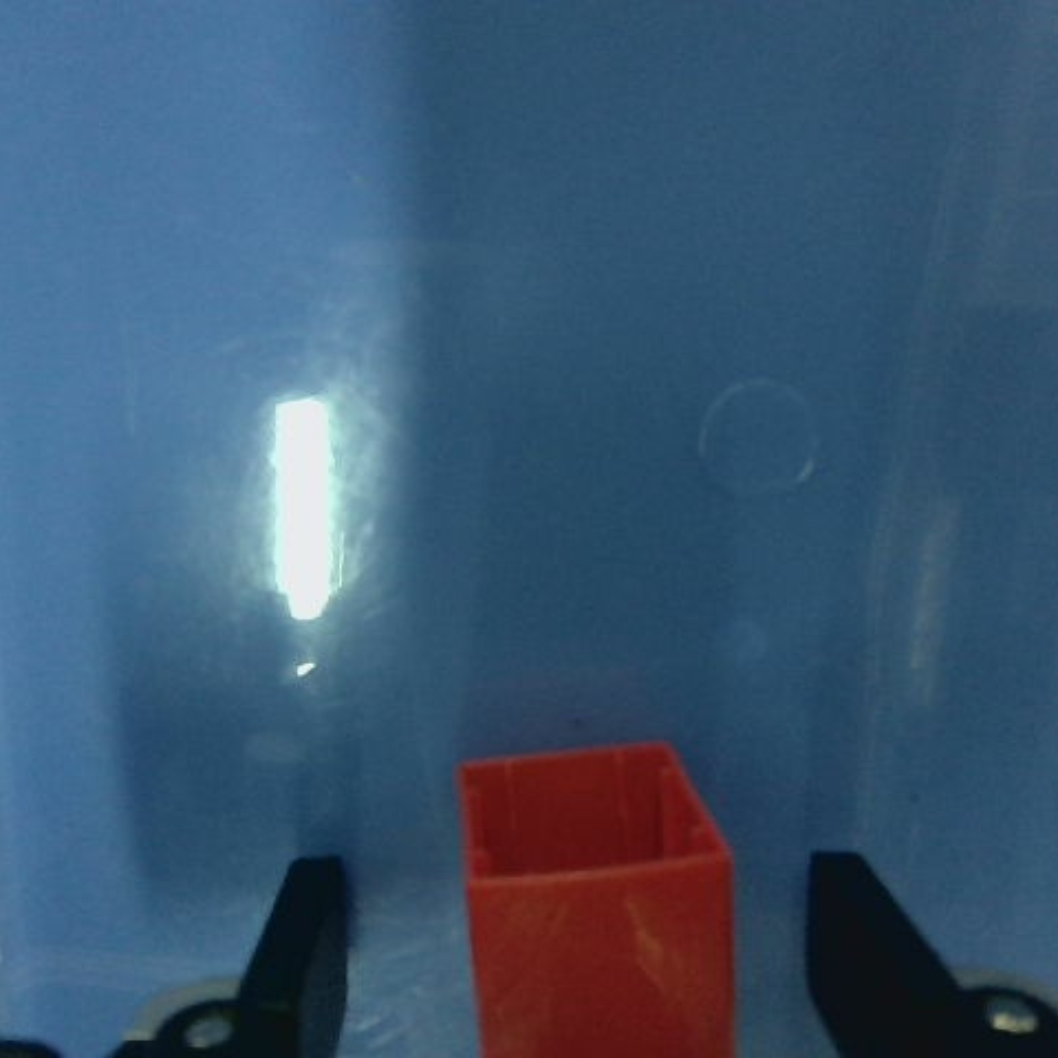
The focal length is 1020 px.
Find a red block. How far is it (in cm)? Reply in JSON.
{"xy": [598, 849], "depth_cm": 14.2}
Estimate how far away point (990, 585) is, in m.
0.145
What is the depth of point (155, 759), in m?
0.143
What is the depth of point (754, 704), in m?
0.147
